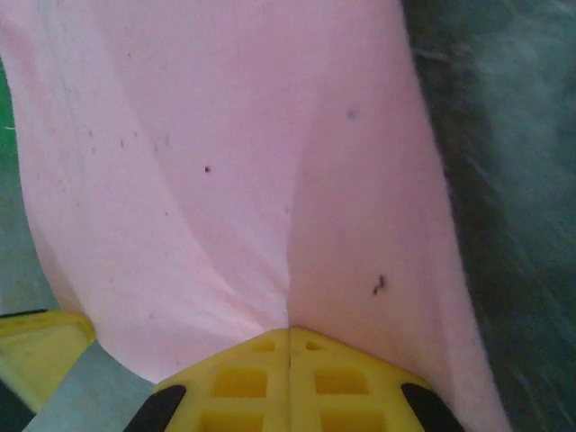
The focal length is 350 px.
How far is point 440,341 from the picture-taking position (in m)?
0.067

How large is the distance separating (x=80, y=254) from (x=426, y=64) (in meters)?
0.188

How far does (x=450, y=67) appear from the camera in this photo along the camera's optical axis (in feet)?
0.201

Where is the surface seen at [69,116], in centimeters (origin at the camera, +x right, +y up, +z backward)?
(-9.9, 4.3, -15.5)

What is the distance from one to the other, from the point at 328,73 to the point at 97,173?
0.392ft

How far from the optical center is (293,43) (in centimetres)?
7.4

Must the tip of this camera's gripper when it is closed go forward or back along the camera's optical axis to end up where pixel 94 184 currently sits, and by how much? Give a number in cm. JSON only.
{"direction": "forward", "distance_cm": 5.9}

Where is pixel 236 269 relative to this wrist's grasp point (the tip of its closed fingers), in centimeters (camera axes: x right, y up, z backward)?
(-1.6, 1.9, -0.8)

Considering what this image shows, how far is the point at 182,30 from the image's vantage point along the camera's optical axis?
9.3 centimetres

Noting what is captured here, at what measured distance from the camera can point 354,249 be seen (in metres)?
0.074

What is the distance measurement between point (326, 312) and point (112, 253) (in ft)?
0.379

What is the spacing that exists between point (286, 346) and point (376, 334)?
2.0cm

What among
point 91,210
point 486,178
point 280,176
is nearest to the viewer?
point 486,178

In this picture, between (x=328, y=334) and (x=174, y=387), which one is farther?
(x=328, y=334)

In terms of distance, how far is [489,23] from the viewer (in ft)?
0.186

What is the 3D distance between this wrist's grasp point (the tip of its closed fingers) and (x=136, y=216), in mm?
81

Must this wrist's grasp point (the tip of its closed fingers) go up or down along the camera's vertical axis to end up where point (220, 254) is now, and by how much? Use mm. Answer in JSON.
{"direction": "up", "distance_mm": 23}

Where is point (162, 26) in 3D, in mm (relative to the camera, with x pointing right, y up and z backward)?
(-36, 52, -98)

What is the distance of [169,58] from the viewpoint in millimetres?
100

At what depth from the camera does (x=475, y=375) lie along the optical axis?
0.065 m

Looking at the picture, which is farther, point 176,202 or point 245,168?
point 176,202

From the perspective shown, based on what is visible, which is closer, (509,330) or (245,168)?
(509,330)

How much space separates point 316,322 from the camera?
8.5 cm

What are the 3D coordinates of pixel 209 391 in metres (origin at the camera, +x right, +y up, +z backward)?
(-0.015, -0.032, -0.063)

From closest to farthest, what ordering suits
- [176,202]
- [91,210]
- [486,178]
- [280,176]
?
1. [486,178]
2. [280,176]
3. [176,202]
4. [91,210]

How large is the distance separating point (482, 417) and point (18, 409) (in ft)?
0.672

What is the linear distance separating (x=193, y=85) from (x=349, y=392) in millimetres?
85
